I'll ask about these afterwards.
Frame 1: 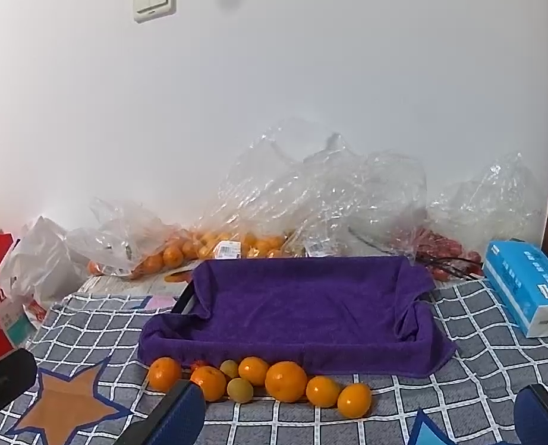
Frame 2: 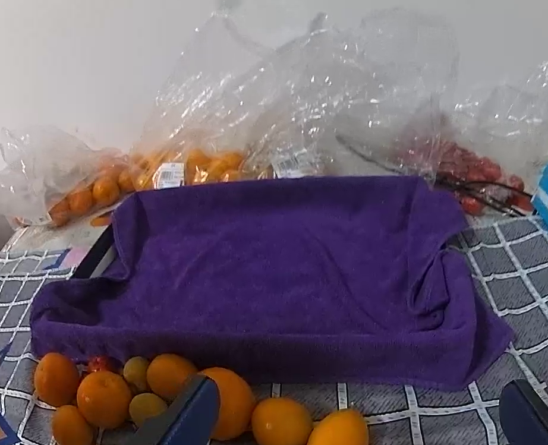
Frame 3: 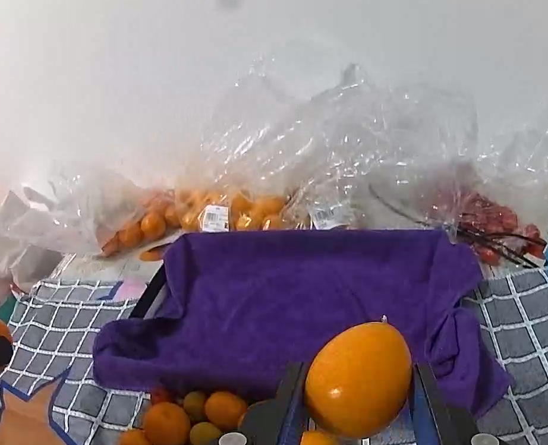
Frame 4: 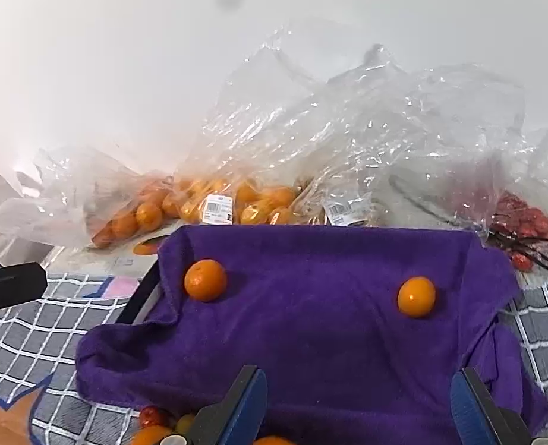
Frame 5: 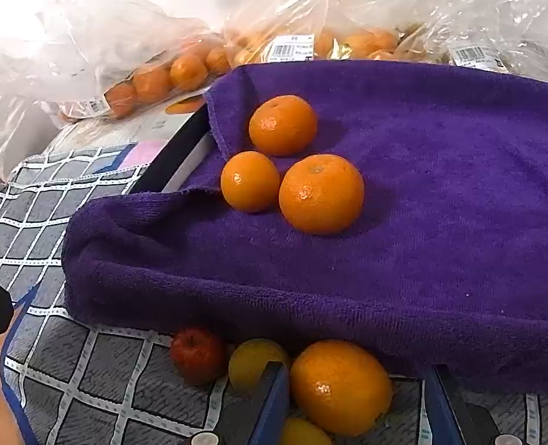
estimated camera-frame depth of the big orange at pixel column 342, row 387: 103 mm
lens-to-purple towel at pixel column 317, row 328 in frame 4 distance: 298 mm
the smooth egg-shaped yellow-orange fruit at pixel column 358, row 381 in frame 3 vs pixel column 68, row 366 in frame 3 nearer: the smooth egg-shaped yellow-orange fruit at pixel column 358, row 381 in frame 3
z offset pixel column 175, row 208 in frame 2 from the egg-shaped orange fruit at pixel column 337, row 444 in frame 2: 243 mm
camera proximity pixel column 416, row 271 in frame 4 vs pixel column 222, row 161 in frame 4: pixel column 416, row 271 in frame 4
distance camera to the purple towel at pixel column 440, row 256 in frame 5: 153 mm
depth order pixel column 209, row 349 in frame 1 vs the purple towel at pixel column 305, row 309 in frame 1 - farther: the purple towel at pixel column 305, row 309 in frame 1
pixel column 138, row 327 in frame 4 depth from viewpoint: 298 mm
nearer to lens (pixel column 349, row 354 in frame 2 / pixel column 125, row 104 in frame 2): pixel column 349, row 354 in frame 2
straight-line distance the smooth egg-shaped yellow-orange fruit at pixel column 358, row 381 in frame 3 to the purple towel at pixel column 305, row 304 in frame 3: 275 mm
